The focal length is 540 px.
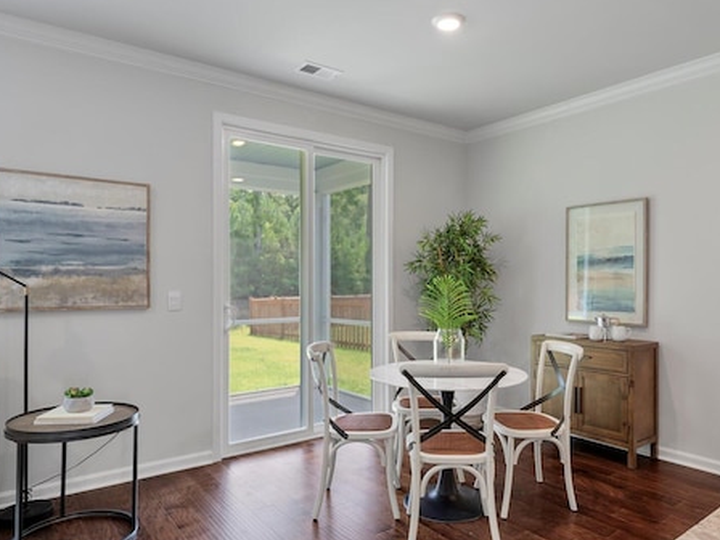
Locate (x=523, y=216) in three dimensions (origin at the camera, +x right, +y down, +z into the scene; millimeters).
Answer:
(1446, -474, 4667)

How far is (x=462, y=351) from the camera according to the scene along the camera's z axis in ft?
10.5

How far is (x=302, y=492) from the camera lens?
323 centimetres

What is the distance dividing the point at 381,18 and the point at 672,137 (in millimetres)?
2162

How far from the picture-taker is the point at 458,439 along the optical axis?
267 cm

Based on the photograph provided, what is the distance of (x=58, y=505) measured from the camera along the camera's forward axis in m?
3.18

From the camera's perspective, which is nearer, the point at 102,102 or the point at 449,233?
the point at 102,102

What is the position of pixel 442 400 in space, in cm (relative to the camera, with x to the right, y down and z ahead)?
(47, 73, 296)

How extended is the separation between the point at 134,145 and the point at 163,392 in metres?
1.59

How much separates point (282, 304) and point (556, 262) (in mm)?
2251

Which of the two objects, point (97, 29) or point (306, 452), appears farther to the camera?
point (306, 452)

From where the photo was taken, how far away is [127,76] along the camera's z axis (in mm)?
3595

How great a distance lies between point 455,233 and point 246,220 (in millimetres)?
1721

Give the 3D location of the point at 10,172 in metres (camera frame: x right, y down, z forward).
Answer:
(-1.91, -0.53, 3.22)

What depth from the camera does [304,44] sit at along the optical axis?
343cm

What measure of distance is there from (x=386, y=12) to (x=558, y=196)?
2.18m

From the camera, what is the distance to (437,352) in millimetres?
3406

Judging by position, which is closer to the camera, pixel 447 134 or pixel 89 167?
pixel 89 167

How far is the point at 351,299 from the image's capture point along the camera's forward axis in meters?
4.65

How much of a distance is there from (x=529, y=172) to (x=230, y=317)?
2.75 meters

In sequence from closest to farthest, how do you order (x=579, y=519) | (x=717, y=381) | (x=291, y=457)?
(x=579, y=519), (x=717, y=381), (x=291, y=457)

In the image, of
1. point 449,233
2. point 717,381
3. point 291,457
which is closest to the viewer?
point 717,381

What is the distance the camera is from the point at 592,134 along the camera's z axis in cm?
411
